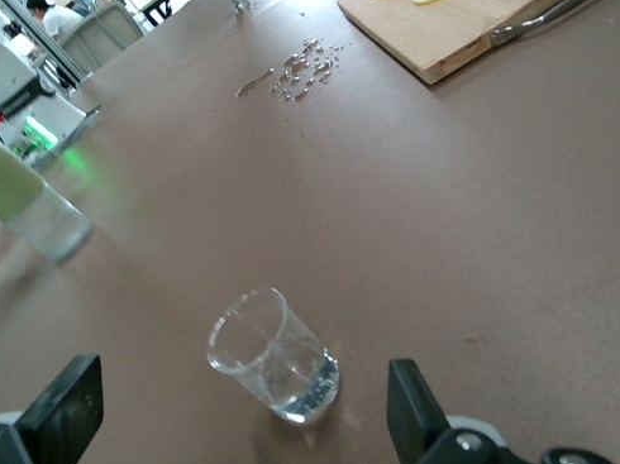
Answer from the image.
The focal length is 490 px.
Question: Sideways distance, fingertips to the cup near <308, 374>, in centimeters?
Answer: 2.5 right

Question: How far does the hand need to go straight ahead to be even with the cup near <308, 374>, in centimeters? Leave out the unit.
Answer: 7.5

